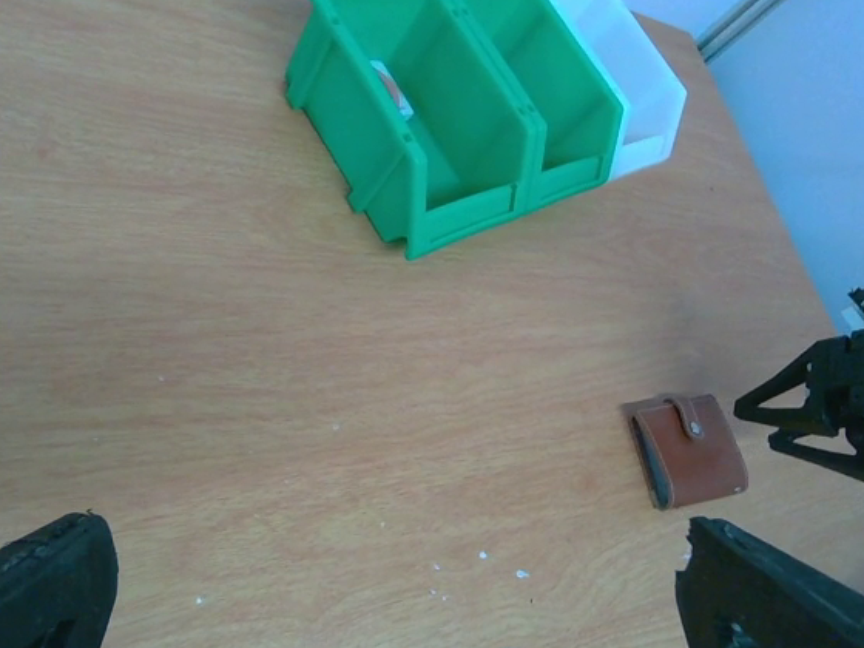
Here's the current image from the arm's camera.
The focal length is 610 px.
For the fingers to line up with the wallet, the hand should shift 0.224 m right.
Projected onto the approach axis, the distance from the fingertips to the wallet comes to 0.302 m.
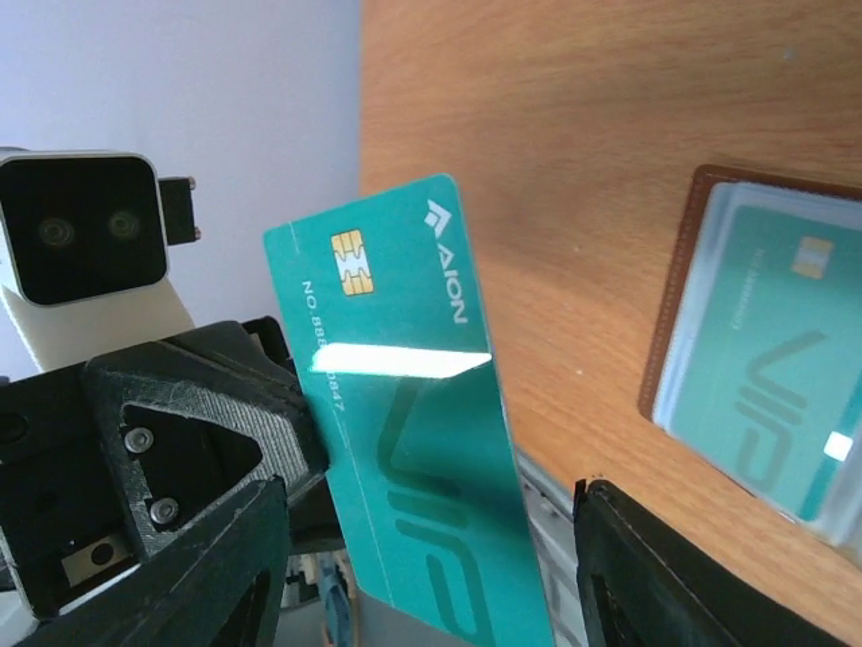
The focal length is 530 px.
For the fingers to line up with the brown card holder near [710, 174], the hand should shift 0.099 m right.
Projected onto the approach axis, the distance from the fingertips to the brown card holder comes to 0.121 m.
